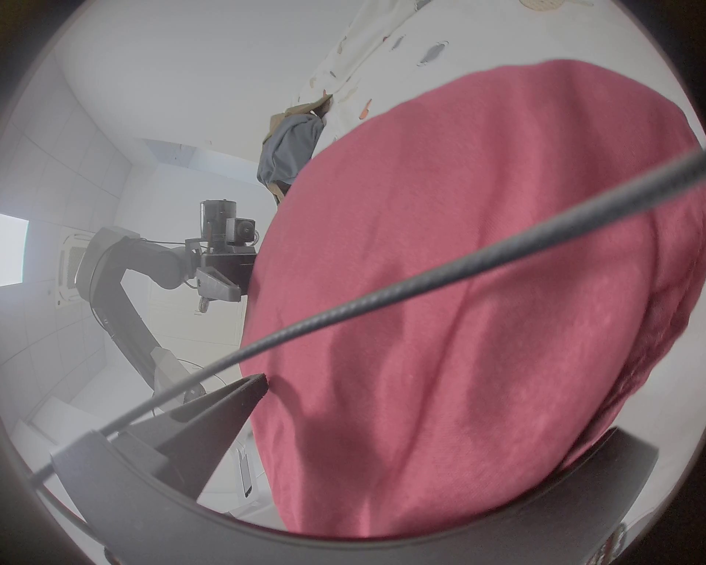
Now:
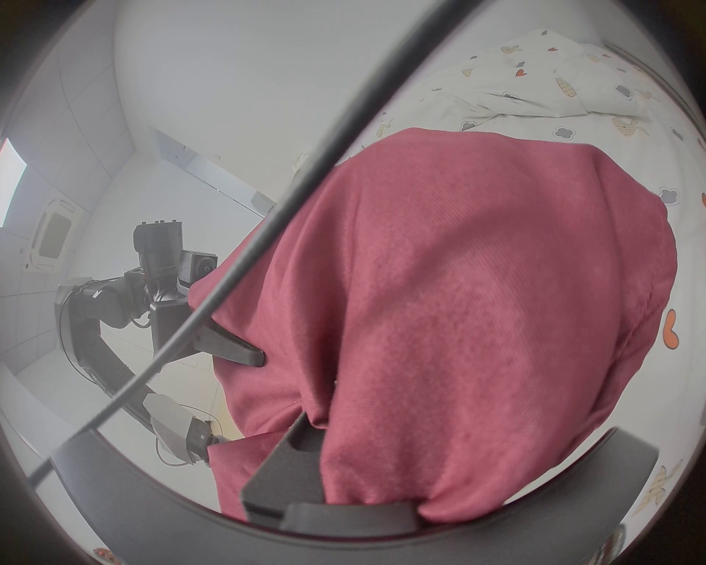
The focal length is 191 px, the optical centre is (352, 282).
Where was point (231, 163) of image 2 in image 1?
[224, 144]
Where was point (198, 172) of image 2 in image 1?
[199, 164]
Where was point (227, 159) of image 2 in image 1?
[218, 142]
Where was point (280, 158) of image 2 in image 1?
[267, 122]
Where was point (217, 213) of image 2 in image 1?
[228, 197]
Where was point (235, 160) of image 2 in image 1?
[226, 140]
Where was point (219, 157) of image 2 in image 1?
[210, 142]
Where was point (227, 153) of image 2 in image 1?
[216, 136]
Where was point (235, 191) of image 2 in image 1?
[239, 171]
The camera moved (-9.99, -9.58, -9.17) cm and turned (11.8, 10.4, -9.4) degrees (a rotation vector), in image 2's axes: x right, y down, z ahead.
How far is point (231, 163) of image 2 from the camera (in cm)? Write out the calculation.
Same point in image 1: (224, 144)
Lens distortion: too large to triangulate
Depth by eye ≈ 166.9 cm
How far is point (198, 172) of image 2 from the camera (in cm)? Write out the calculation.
Same point in image 1: (199, 164)
Lens distortion: too large to triangulate
Depth by eye ≈ 222.6 cm
